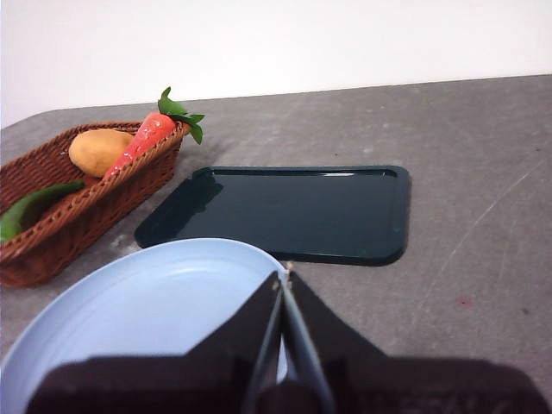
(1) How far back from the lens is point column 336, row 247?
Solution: ~13.1 in
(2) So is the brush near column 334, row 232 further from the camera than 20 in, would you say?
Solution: brush not visible
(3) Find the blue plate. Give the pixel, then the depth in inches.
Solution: column 147, row 311, 11.8 in
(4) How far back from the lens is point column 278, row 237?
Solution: ~14.2 in
